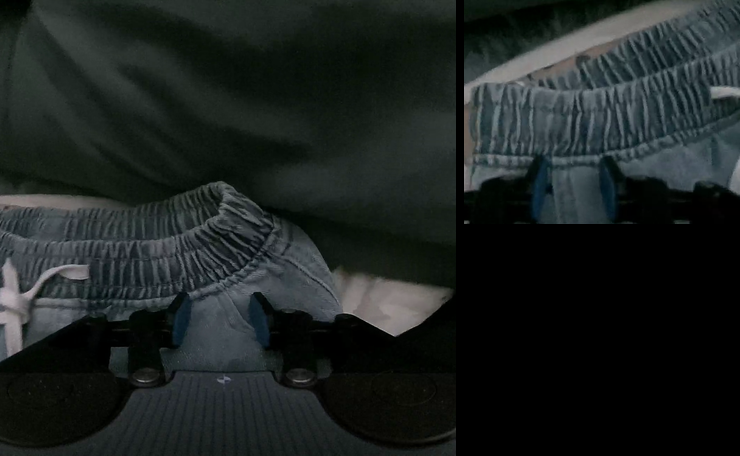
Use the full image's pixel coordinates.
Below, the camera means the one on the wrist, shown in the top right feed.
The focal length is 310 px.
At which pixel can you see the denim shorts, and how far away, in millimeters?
(655,115), 165 millimeters

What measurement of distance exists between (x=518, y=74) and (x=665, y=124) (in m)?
0.094

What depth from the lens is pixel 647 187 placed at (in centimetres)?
9.6

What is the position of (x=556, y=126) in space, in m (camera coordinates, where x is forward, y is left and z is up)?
(0.154, 0.023, -0.007)

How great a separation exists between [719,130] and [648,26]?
3.55 inches

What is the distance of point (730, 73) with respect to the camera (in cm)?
18.1

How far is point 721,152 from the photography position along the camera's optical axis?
6.68 inches

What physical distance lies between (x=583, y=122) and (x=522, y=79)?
0.165ft

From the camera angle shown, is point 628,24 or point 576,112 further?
point 628,24

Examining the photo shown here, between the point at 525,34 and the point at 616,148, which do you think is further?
the point at 525,34

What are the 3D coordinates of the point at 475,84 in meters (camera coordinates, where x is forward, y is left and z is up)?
(0.180, 0.079, 0.017)

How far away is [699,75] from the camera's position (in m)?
0.175

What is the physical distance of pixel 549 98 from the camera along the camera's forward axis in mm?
156

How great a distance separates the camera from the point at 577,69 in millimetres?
173

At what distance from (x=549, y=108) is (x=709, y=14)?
0.439 ft

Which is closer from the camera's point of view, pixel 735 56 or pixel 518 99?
pixel 518 99

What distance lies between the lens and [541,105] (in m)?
0.155

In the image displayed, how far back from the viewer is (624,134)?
0.526 ft
